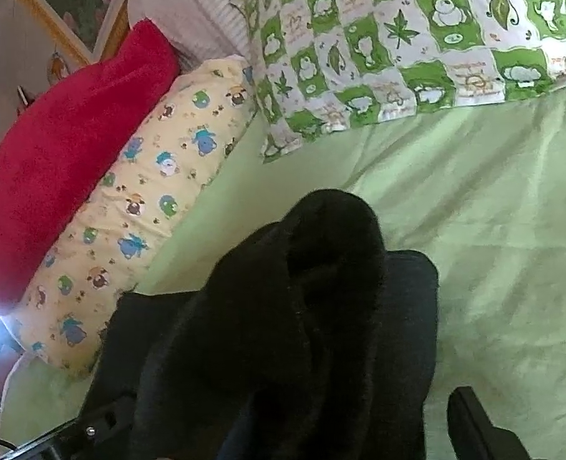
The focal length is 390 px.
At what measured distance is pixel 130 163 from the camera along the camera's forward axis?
1.580ft

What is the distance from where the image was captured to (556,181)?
0.498 feet

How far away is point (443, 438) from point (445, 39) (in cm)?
23.9

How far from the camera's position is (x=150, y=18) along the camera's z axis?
519 mm

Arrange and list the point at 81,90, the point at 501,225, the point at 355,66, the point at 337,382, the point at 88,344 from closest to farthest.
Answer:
the point at 337,382 → the point at 501,225 → the point at 355,66 → the point at 88,344 → the point at 81,90

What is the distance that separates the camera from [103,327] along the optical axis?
0.439 meters

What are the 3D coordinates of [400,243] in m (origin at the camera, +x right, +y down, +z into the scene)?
(0.062, 0.007, 0.198)

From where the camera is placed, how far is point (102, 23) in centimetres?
97.7

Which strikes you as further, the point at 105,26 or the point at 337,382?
the point at 105,26

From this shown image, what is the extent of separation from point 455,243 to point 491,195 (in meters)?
0.034

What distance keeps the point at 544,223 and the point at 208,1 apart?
1.554 feet

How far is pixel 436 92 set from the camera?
0.254m

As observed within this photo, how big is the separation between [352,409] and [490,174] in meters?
0.153

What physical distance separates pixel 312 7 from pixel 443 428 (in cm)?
32.8

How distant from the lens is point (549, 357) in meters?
0.106

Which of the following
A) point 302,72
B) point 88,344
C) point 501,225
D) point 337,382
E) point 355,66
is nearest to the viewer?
point 337,382

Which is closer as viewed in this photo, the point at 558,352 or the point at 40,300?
the point at 558,352

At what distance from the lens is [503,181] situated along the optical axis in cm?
17.6

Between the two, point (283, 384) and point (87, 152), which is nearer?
point (283, 384)

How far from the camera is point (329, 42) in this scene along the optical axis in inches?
11.56

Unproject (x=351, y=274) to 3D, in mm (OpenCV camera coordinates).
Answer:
(21, 14, 117)

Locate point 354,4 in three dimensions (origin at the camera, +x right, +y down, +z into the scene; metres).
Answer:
(0.046, -0.180, 0.263)

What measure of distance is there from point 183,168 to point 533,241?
0.429 m
